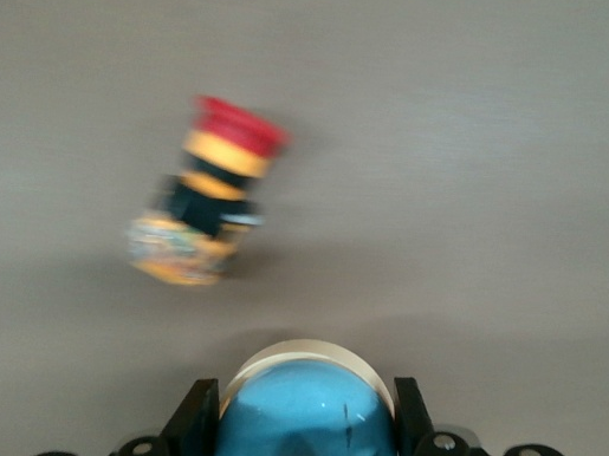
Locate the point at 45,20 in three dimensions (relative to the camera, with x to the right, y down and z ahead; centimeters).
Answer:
(-12.0, -9.6, 21.9)

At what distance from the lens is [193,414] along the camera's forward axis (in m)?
0.133

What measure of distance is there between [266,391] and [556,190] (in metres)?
0.160

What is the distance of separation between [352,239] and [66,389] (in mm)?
156

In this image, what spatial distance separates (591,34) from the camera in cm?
20.1

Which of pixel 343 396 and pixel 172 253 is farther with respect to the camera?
pixel 172 253

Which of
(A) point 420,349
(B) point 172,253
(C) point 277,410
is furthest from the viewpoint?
(A) point 420,349

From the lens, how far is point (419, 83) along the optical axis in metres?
0.208

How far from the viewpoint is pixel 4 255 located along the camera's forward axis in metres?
0.226

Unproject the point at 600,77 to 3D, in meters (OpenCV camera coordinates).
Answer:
(0.136, -0.070, 0.202)

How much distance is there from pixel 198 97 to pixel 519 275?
17.2 centimetres

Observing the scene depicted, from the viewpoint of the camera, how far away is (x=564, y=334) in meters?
0.208

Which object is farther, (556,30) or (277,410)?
(556,30)

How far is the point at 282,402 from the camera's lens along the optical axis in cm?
13.7

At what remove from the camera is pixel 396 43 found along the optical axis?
208mm

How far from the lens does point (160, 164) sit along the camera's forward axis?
21.8cm

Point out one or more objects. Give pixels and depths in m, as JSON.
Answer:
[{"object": "bell", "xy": [306, 431], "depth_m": 0.132}]

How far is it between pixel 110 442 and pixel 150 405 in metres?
0.027
